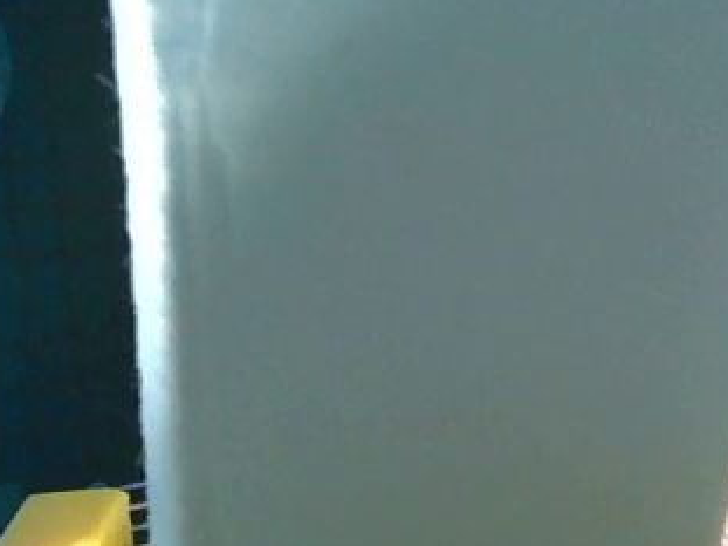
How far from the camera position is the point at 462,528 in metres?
0.065

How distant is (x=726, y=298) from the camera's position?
66mm

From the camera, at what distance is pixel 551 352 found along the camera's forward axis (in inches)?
2.51

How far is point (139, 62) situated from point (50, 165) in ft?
2.440

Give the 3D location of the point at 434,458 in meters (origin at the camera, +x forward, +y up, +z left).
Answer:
(0.063, -0.013, -0.005)

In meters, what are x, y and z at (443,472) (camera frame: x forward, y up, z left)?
(0.064, -0.014, -0.006)

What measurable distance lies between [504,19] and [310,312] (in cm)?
2.3

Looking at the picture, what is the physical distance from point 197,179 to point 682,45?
34mm

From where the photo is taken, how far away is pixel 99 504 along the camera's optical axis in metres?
0.196

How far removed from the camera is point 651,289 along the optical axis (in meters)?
0.065

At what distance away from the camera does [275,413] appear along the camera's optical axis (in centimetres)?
6.0

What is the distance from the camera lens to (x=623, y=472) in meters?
0.067

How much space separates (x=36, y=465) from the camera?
75.7 cm

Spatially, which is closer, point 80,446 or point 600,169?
point 600,169

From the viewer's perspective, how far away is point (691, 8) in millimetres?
61

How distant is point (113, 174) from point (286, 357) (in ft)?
2.467

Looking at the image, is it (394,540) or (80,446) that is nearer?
(394,540)

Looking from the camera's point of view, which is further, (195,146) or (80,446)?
(80,446)

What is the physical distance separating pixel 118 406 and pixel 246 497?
2.476 feet

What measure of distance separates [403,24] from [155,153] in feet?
0.057

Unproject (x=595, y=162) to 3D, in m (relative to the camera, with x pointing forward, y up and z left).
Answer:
(0.062, 0.007, -0.016)
